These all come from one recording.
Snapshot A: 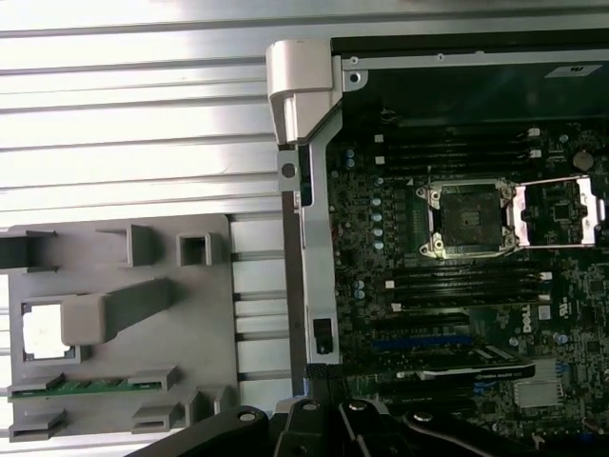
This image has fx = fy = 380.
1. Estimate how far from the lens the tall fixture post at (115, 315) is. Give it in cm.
24.8 centimetres
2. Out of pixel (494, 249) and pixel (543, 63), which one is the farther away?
Pixel (494, 249)
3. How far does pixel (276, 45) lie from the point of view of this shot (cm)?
21.6 centimetres
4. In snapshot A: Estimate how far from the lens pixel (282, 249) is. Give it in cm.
38.0 centimetres
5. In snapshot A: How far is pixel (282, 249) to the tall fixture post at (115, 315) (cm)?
17.1 centimetres
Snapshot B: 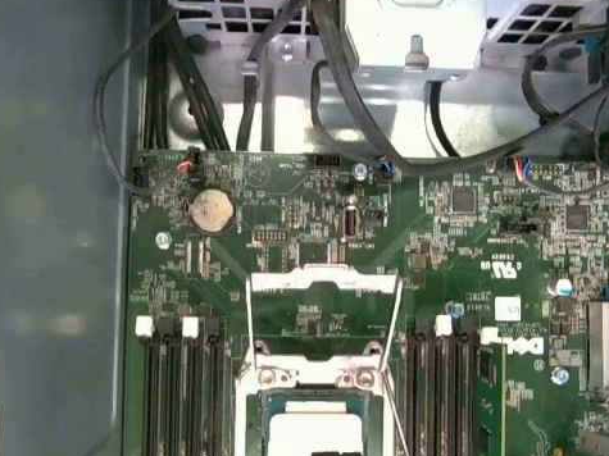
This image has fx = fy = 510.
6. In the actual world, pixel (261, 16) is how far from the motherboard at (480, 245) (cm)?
15.3 centimetres
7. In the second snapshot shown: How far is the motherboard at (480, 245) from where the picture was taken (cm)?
25.0 centimetres
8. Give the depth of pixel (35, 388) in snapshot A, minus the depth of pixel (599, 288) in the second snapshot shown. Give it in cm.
9.0 centimetres
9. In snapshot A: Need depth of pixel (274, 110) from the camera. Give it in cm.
24.1 centimetres
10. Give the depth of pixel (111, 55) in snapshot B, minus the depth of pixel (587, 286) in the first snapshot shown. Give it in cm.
-13.7 centimetres
